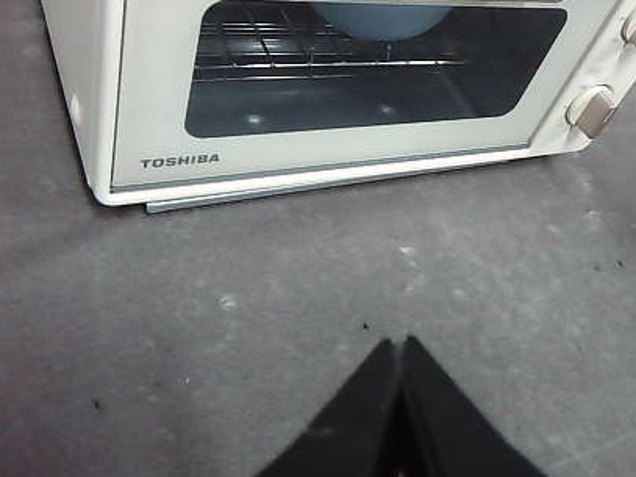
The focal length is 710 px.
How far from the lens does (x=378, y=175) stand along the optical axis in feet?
1.540

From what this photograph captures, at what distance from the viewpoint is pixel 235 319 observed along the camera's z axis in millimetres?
402

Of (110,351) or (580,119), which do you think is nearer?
(110,351)

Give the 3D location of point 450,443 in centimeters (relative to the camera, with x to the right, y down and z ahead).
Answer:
(1.6, 2.4, 8.6)

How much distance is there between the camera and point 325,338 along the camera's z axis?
40.8cm

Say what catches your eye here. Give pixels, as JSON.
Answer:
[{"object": "oven", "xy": [358, 68]}, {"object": "bowl", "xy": [386, 17]}]

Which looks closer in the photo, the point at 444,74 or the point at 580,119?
the point at 444,74

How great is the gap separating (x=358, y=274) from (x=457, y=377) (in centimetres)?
8.6

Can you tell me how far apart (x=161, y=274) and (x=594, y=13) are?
0.300 metres

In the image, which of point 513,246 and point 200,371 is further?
point 513,246

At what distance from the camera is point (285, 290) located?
42.2cm

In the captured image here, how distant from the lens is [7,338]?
0.366 meters

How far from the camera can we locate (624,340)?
0.461 metres

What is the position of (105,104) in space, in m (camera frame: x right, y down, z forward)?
(-0.097, -0.063, 0.339)

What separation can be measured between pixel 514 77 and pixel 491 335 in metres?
0.165

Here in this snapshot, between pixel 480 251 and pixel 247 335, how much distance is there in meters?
0.176

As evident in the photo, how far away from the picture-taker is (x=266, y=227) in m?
0.449

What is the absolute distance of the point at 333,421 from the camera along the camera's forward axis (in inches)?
3.62
